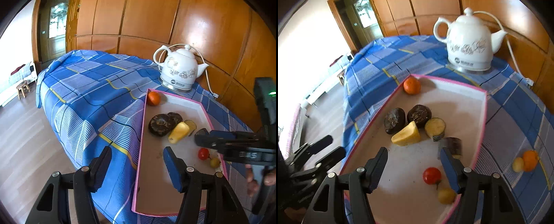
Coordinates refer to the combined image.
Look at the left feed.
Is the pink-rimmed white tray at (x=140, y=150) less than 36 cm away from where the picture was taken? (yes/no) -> Yes.
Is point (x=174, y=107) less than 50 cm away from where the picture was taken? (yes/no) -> Yes.
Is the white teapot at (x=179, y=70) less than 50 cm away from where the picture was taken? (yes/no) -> Yes.
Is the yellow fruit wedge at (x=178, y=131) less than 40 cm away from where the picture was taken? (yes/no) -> Yes.
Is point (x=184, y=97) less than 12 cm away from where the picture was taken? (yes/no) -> No.
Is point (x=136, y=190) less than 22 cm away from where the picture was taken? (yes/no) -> Yes.
